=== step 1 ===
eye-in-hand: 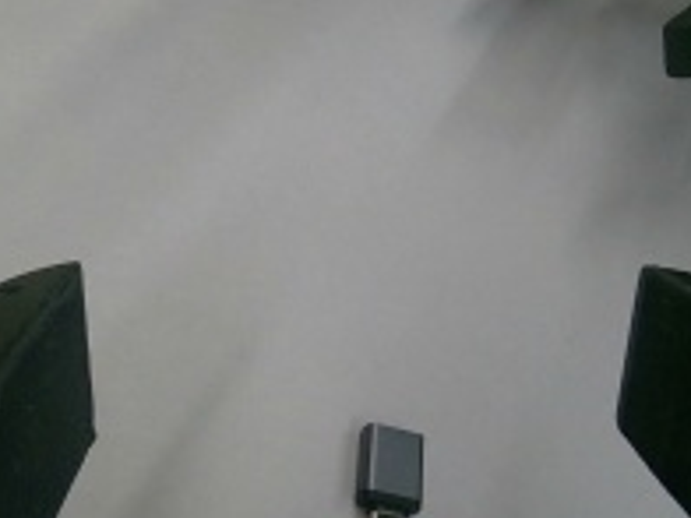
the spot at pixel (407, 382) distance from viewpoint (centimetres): 19.3
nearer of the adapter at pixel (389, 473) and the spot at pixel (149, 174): adapter at pixel (389, 473)
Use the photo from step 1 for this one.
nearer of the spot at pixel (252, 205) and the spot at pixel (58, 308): spot at pixel (58, 308)
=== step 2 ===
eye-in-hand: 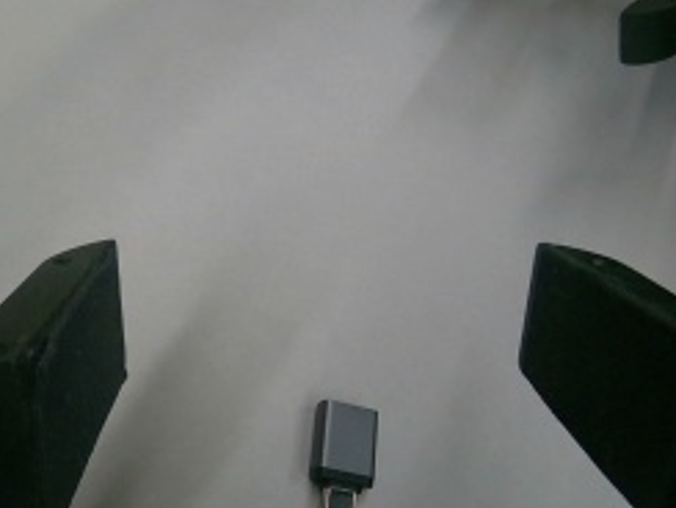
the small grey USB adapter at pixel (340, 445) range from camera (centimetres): 13.8
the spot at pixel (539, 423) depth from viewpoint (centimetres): 17.0
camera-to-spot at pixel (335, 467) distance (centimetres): 13.5
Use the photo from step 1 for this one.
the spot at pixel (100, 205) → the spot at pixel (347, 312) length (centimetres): 6.8
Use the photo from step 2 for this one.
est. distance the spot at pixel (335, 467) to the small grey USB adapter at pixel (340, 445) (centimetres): 0.5
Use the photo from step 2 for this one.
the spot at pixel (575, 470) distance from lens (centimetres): 16.8
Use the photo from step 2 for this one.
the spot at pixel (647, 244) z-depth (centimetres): 22.0
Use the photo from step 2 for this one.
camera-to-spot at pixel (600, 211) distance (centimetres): 21.9
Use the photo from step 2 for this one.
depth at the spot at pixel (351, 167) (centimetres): 18.8
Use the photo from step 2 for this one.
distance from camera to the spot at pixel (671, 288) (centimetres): 21.5
